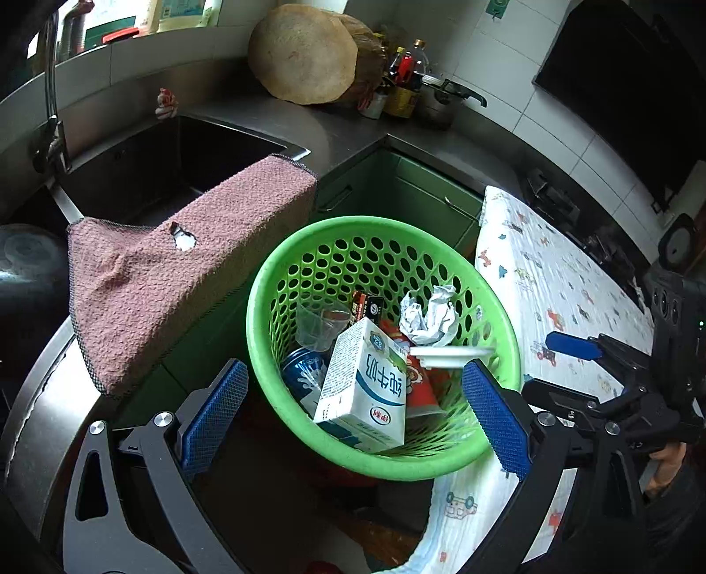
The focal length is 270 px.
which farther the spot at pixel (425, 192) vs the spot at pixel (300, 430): the spot at pixel (425, 192)
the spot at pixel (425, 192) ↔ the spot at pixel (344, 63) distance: 41cm
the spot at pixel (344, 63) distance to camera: 48cm
